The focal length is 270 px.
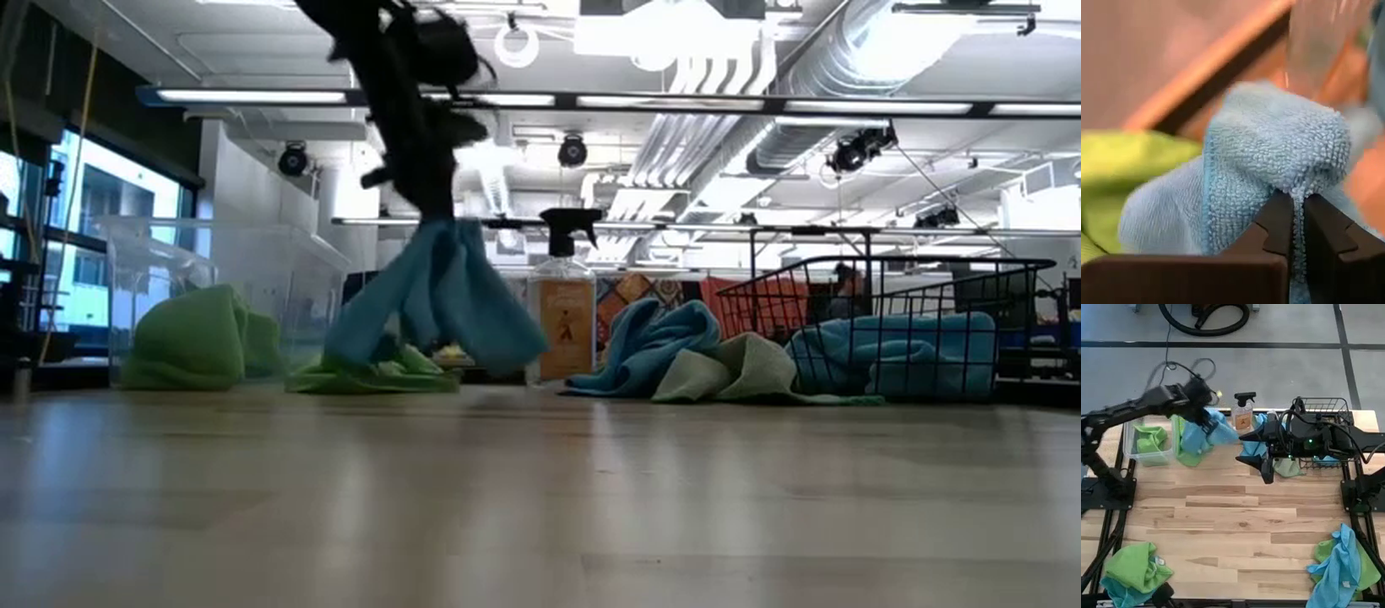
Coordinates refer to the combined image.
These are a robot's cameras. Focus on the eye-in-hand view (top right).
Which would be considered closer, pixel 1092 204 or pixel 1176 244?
pixel 1176 244

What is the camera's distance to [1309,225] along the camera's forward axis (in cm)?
7.9

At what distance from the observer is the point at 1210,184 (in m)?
0.115

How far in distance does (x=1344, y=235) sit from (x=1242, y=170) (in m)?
0.054

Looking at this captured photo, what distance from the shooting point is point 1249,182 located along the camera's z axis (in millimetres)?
108

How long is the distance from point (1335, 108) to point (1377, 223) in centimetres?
12.9

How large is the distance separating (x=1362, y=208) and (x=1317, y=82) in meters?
0.136

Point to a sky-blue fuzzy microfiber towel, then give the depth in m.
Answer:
(1269, 160), 0.103 m

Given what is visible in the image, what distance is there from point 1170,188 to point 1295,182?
7.0 centimetres

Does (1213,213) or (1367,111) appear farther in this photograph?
(1367,111)

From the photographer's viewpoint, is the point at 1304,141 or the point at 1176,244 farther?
the point at 1176,244

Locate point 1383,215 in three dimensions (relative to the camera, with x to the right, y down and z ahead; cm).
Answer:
(15.4, 6.6, 26.1)

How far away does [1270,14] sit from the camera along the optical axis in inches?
11.87

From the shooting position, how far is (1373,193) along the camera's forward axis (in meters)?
0.265

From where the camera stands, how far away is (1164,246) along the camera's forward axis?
5.41 inches

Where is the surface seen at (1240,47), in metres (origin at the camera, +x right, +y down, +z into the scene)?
(0.009, -0.112, 0.297)

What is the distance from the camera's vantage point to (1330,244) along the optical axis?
0.062 meters

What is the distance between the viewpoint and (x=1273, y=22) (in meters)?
0.301
